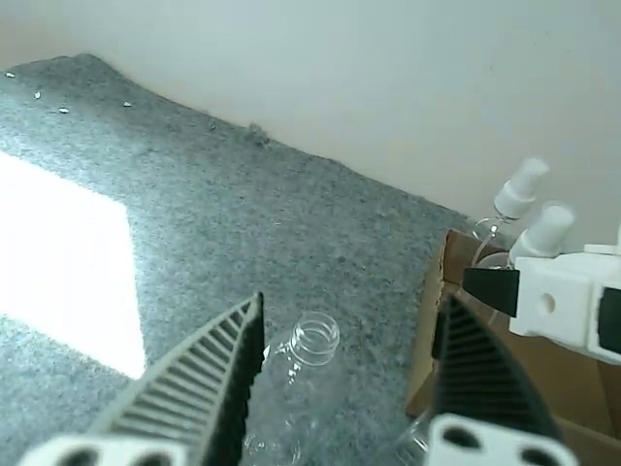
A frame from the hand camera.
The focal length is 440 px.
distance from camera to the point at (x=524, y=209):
30.0 centimetres
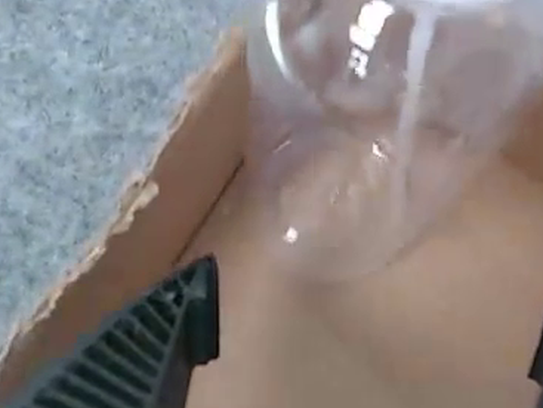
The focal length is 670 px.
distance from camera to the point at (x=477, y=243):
16.9 centimetres
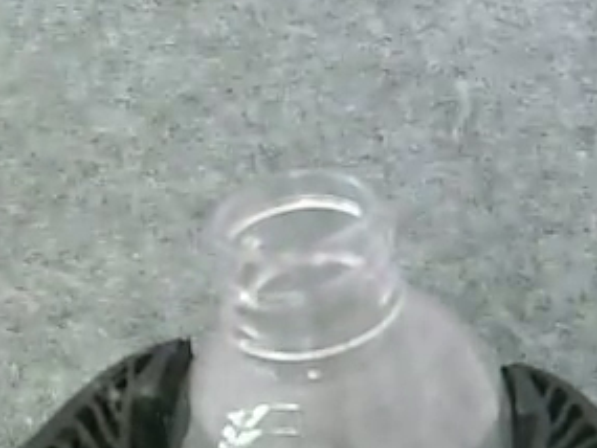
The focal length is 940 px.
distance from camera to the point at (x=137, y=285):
32.4 centimetres
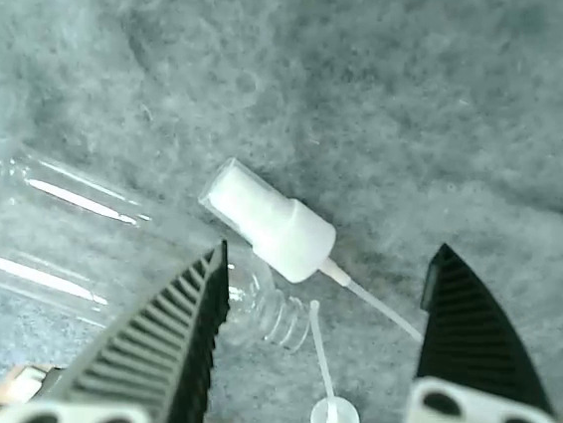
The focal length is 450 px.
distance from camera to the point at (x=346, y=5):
12.8 centimetres
